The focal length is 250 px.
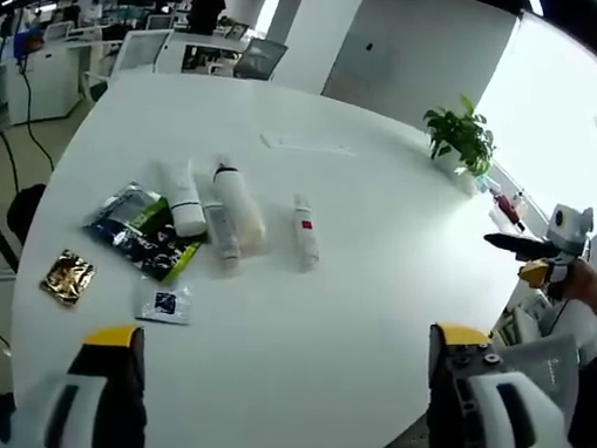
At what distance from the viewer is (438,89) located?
214.7cm

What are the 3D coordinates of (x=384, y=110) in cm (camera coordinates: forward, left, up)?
(283.2, -112.1, 145.3)

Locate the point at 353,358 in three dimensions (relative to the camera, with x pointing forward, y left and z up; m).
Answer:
(0.257, -0.066, -0.158)

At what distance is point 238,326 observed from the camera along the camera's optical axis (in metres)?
0.242

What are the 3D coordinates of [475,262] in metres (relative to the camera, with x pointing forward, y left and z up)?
(0.524, -0.466, -0.103)

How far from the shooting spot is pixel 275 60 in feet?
5.772

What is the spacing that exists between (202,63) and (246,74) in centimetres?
101.9

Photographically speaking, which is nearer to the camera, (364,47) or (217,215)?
(217,215)

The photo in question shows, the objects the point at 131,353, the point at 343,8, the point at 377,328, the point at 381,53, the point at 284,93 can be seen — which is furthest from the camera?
the point at 381,53

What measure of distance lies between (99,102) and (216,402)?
0.752 meters

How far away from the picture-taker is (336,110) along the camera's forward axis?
1000mm

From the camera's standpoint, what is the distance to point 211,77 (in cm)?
83.6

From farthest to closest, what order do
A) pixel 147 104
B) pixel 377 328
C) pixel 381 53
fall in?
pixel 381 53 → pixel 147 104 → pixel 377 328

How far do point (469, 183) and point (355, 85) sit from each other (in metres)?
2.852

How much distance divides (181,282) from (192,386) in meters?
0.118

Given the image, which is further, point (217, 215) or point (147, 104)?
point (147, 104)

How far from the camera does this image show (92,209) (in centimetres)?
25.9

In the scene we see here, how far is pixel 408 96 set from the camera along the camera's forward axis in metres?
2.485

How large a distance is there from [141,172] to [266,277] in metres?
0.269

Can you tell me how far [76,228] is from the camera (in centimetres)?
23.0

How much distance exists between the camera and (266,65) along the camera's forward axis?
1.788 meters

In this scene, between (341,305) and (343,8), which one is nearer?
(341,305)

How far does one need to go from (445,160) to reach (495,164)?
159.2 centimetres
